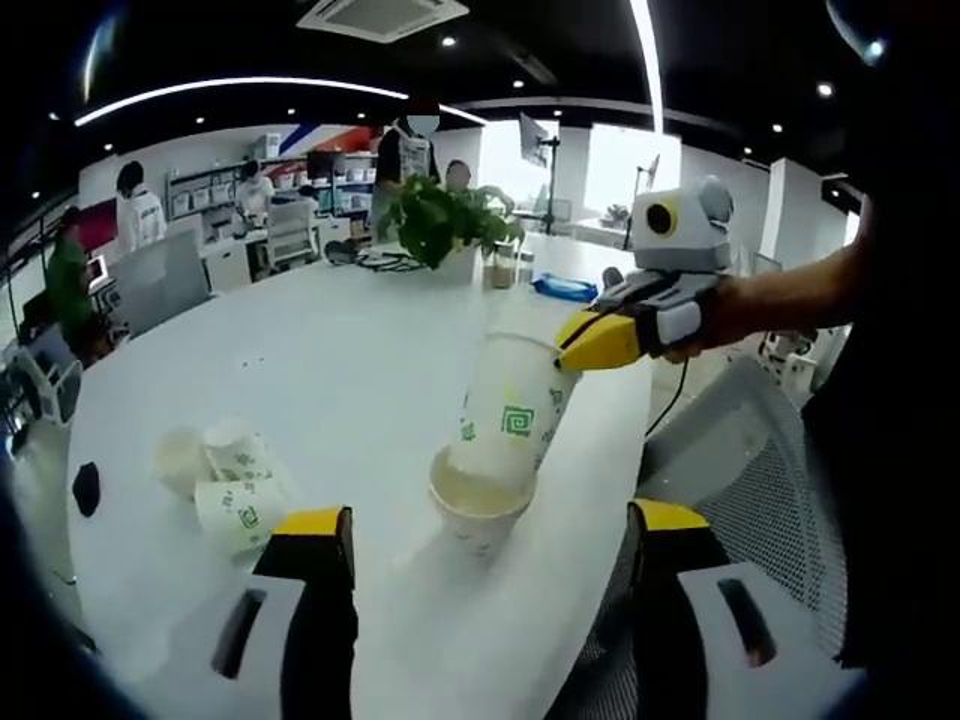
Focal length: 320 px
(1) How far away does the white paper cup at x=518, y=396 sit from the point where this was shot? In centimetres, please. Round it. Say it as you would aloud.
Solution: Eighteen centimetres
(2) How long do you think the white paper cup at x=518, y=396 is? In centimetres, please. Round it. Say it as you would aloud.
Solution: Nine centimetres
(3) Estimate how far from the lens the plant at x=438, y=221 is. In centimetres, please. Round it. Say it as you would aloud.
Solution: Seventy-one centimetres
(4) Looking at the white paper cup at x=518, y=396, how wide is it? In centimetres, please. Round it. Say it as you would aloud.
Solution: Six centimetres
